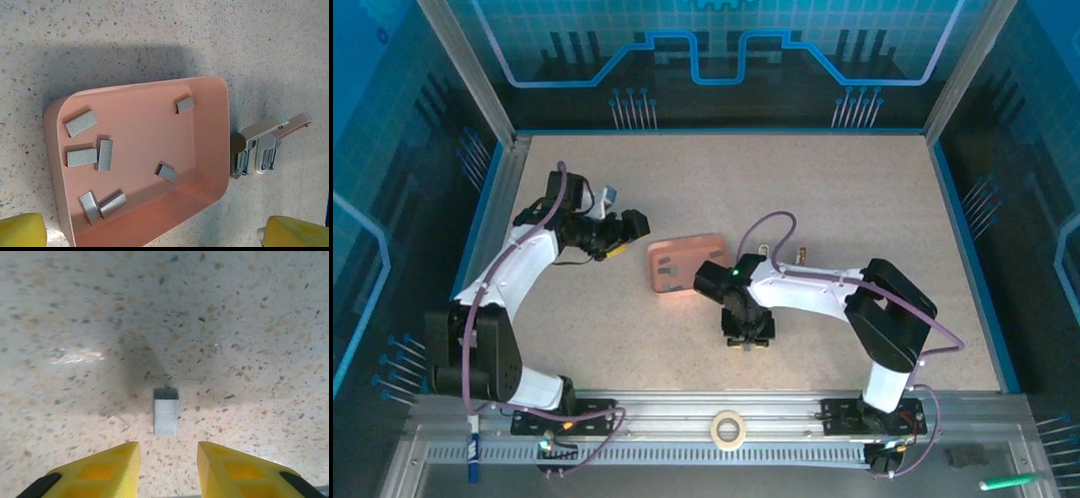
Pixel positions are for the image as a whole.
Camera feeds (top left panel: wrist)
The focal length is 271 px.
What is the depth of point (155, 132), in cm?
27.2
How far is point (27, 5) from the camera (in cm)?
18.3
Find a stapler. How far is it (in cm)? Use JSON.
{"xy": [261, 148], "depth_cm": 41.1}
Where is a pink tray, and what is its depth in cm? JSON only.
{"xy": [206, 89], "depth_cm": 28.6}
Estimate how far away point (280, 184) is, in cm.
49.0
